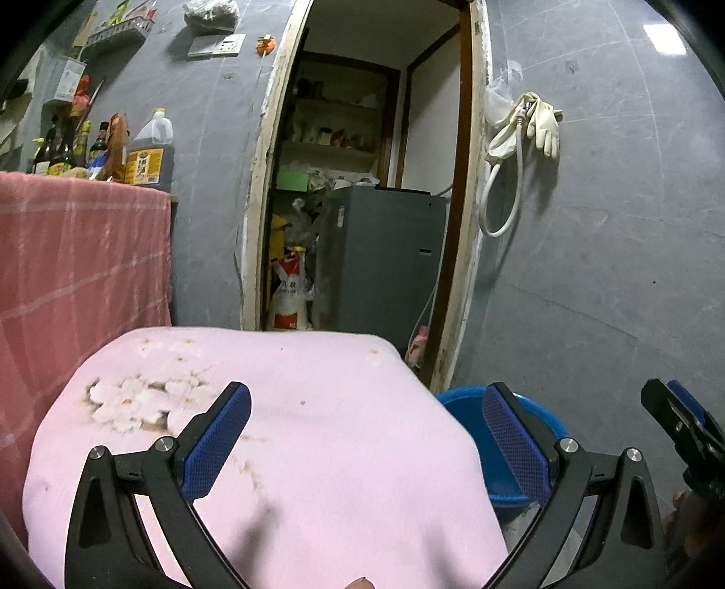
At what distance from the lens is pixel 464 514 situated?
0.16m

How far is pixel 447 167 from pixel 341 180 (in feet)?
2.96

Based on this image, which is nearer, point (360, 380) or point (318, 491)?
point (318, 491)

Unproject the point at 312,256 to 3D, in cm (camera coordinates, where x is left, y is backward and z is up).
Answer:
(33.3, -175.4, 31.5)

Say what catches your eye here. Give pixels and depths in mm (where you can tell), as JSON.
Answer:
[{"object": "red checked cloth", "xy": [77, 254]}, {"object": "pink cloth", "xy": [317, 431], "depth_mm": 227}, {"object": "bucket", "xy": [476, 435]}, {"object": "grey appliance", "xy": [385, 258], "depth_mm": 1231}]

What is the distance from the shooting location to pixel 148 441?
0.511 feet

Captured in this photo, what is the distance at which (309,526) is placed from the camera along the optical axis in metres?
0.13

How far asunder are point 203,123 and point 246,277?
1.564 feet

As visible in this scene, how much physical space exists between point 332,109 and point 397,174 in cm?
73.3

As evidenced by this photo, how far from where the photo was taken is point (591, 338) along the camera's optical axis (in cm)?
56.2

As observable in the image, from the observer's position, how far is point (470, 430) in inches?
19.72

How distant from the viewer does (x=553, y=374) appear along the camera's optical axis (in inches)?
26.72

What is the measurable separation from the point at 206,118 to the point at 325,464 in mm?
839

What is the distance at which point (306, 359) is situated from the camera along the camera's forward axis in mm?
364

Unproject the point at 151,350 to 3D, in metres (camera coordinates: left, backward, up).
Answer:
(0.288, -0.293, -0.061)

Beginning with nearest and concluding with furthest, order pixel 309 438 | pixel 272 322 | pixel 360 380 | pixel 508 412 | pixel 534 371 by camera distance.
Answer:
pixel 508 412 < pixel 309 438 < pixel 360 380 < pixel 534 371 < pixel 272 322

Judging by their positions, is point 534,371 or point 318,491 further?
point 534,371

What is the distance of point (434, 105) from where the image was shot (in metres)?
1.34
